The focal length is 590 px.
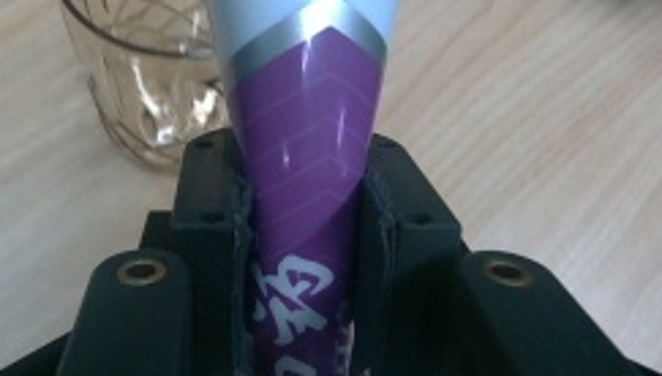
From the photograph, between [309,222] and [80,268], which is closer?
[309,222]

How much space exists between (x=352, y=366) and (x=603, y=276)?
8.62 inches

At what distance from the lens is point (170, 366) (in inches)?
2.23

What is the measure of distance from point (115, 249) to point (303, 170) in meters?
0.171

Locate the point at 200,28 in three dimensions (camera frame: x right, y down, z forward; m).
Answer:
(-0.061, -0.074, 0.266)

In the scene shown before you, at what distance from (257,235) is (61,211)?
0.175 metres

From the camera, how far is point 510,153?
290mm

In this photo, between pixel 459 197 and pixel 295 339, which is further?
pixel 459 197

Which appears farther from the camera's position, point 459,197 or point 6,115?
point 459,197

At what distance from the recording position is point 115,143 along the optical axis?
9.49 inches

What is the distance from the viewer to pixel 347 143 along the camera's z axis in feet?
0.282

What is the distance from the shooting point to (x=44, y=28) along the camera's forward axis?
258 mm

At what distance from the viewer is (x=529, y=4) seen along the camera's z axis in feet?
1.070

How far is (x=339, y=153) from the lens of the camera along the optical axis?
86 millimetres

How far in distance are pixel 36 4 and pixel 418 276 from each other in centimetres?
25.5

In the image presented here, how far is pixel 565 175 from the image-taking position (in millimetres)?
293

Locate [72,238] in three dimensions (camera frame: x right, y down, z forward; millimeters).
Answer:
(-105, 21, 229)
